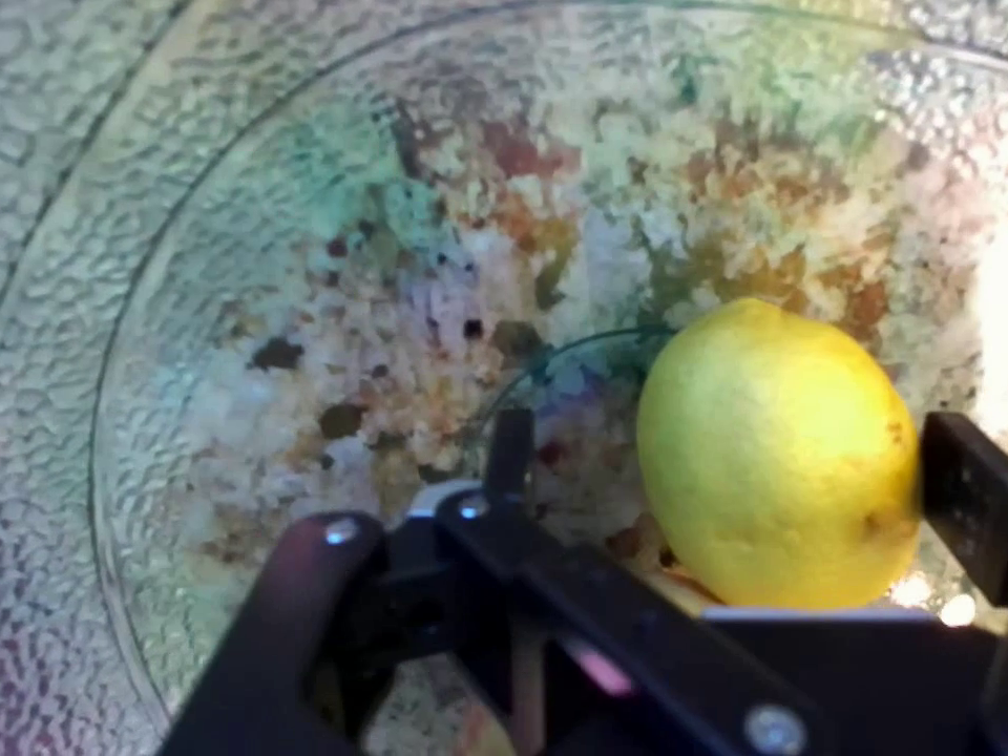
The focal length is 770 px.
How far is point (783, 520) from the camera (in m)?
0.142
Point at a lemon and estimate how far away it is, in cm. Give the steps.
Pixel: (774, 418)
Opposite edges: (638, 454), (917, 454)
Span in the image = 917 - 638 = 279 px
Physical span ≈ 5.4 cm
Depth = focal length * physical span / span in the image = 770 * 5.4 / 279 = 14.9 cm
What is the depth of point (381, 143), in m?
0.169
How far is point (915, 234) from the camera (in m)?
0.188
